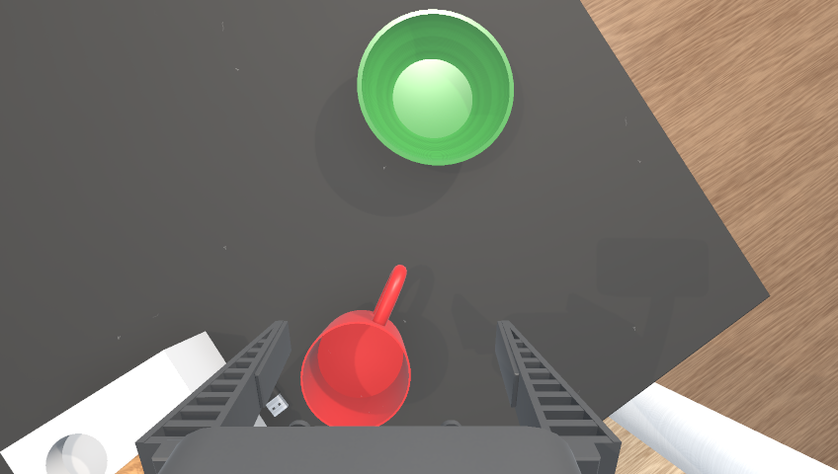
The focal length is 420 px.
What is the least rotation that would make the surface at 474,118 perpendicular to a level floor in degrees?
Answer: 51
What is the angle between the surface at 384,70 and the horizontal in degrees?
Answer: 42
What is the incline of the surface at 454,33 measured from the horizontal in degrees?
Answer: 46
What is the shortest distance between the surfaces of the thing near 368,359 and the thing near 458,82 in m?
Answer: 0.08
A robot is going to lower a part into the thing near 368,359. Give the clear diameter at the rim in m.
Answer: 0.07
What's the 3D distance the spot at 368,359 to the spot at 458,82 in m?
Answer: 0.23
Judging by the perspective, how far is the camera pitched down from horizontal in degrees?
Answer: 85
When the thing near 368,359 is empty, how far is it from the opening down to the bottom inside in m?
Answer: 0.06
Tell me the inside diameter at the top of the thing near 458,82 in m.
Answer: 0.11
